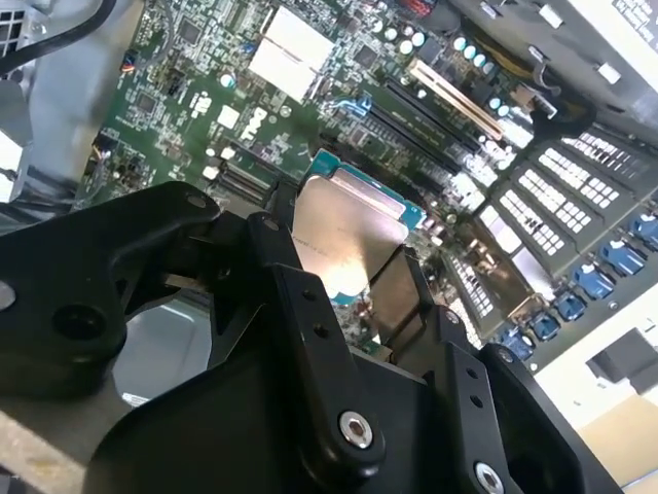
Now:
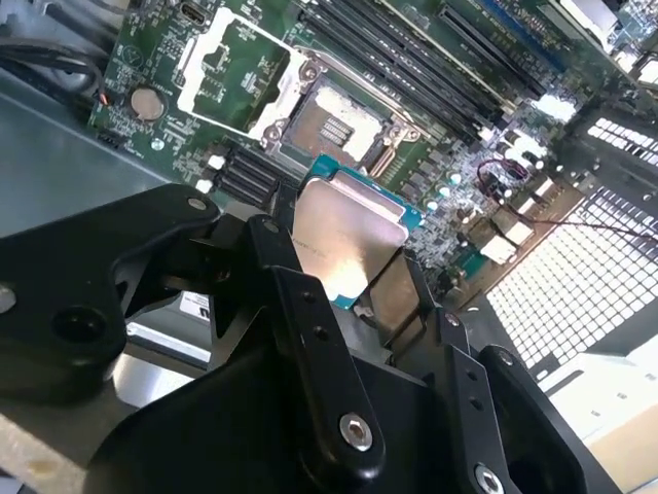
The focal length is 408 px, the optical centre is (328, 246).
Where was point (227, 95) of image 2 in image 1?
hidden
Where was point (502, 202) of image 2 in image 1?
hidden
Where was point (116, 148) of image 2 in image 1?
hidden
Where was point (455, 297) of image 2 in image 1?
hidden
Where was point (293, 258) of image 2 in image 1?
on the gripper
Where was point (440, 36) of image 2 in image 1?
hidden
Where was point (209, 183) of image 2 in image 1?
hidden
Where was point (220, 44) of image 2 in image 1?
hidden
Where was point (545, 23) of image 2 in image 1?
hidden
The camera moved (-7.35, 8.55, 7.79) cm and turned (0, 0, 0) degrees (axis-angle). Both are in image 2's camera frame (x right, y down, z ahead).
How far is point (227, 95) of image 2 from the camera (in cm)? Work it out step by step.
In image 1: hidden, so can't triangulate
Depth by eye ≈ 26.8 cm
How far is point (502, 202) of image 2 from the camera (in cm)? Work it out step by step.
In image 1: hidden, so can't triangulate
Depth by eye ≈ 30.6 cm
